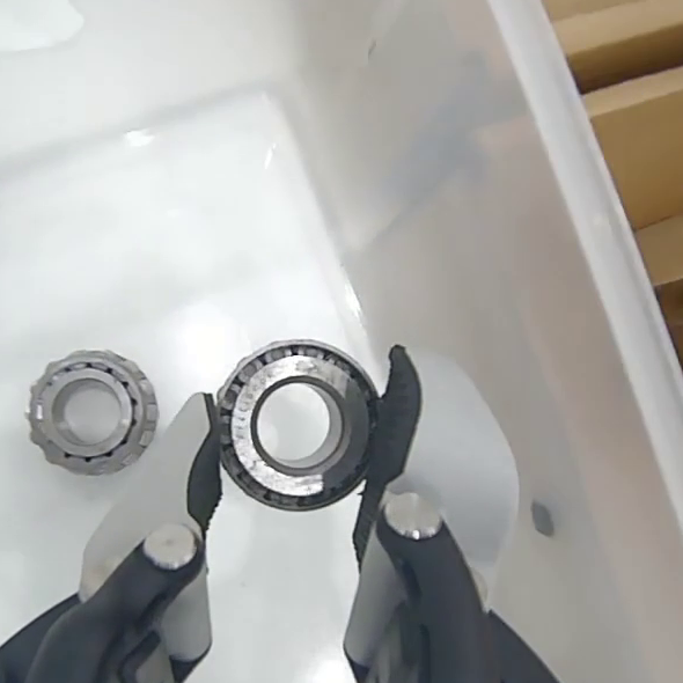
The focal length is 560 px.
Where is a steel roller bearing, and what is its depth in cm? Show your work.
Position in the image: (107, 374)
Edges: (28, 413), (158, 413)
Size in the image = 158 - 28 = 130 px
True size: about 3.6 cm
Distance from the camera = focal length * true size / size in the image = 560 * 3.6 / 130 = 15.5 cm
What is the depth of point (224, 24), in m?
0.152
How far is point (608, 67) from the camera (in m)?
0.135
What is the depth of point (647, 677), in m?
0.120
